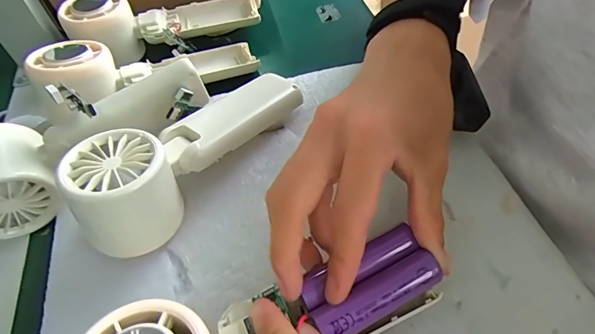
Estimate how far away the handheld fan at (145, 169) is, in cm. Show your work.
Edge pixels: (72, 214), (303, 99)
Real size ≈ 16.8 cm
Size in pixels = √((303 - 72)² + (214 - 99)²) = 258 px
Focal length ≈ 420 px
Distance from the camera = focal length · real size / size in pixels = 420 · 16.8 / 258 = 27.3 cm
